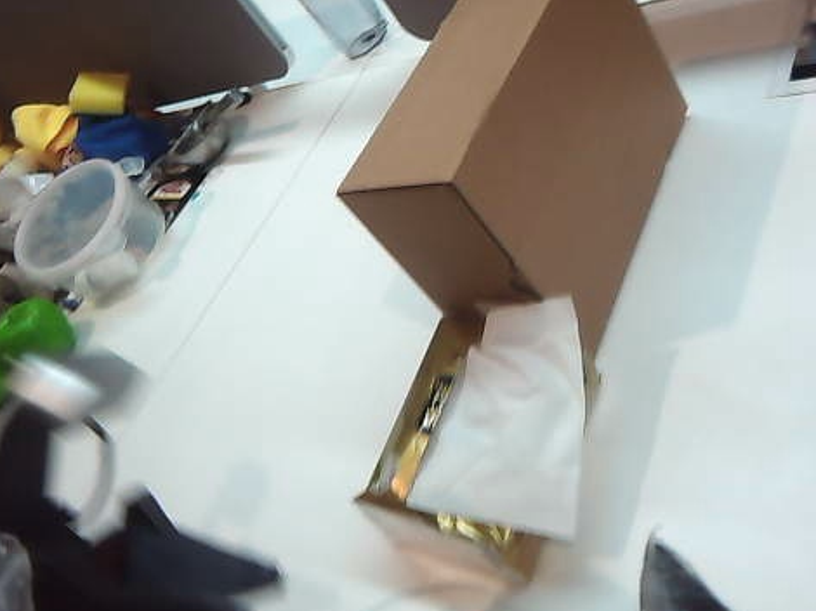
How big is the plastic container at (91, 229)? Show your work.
Physical size ≈ 15.5 cm
Edges: (41, 282), (135, 188)
Apparent size = √((135 − 41)² + (282 − 188)²) = 133 px
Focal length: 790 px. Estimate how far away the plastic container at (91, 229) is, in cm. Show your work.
Distance = focal length × physical size / apparent size = 790 × 15.5 / 133 = 92.1 cm
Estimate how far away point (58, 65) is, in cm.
118.6
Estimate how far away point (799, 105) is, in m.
0.554
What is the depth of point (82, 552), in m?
0.344
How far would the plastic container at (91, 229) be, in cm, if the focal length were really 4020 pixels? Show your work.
Distance = focal length × physical size / apparent size = 4020 × 15.5 / 133 = 468.5 cm
